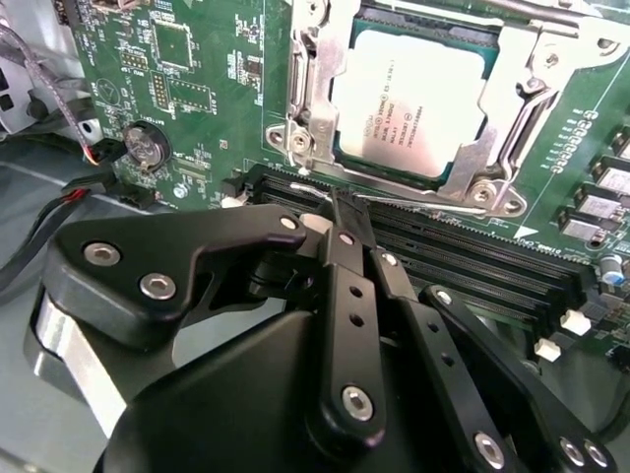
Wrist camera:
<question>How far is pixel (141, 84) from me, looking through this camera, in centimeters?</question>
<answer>Depth: 16.7 cm.</answer>
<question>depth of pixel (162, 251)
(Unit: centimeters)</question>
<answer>It's roughly 8.0 cm from the lens.</answer>
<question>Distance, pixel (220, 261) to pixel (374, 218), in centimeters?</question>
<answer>approx 8.6 cm</answer>
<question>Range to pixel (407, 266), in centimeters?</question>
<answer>Approximately 17.6 cm.</answer>
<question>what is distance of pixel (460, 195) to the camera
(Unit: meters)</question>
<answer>It's 0.139 m away.</answer>
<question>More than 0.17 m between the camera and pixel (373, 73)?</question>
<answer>Nope.</answer>
